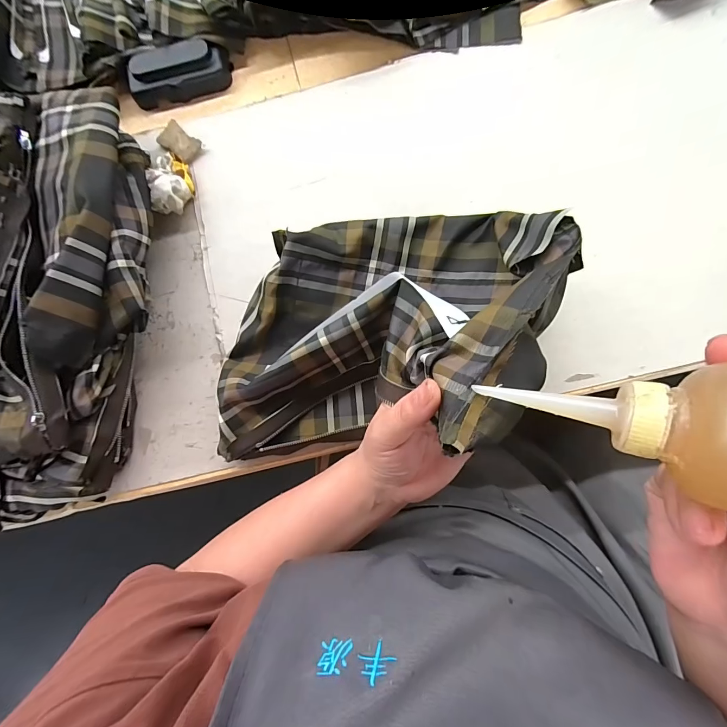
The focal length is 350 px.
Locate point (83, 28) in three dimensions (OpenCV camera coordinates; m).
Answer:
(-0.285, -0.342, 0.362)

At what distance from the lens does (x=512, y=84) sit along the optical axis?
347 millimetres

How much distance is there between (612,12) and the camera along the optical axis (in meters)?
0.356

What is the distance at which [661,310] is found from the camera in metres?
0.325

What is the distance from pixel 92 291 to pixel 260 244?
150mm

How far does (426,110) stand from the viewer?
34.9 centimetres

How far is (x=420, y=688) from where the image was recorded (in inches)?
6.48

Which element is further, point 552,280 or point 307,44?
point 307,44

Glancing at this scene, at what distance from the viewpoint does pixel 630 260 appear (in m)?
0.326

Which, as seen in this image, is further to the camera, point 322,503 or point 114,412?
point 114,412

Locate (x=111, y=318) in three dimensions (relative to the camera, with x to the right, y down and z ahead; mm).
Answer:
(-210, -37, 296)

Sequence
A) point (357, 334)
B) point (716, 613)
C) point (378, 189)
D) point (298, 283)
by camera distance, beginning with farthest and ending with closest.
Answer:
point (378, 189)
point (298, 283)
point (357, 334)
point (716, 613)

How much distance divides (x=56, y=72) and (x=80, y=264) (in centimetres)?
28.6

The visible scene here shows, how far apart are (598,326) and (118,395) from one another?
0.435m

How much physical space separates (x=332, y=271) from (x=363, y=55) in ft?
0.851

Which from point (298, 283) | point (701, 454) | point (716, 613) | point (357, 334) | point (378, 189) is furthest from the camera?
point (378, 189)

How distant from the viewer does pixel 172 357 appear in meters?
0.345

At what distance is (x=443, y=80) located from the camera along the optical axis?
353 mm

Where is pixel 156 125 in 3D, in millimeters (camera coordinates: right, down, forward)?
(-225, -259, 386)

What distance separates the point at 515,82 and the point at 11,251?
0.485 m

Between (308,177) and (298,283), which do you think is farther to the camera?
(308,177)

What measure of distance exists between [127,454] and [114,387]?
0.215 ft

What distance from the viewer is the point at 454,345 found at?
0.194 m
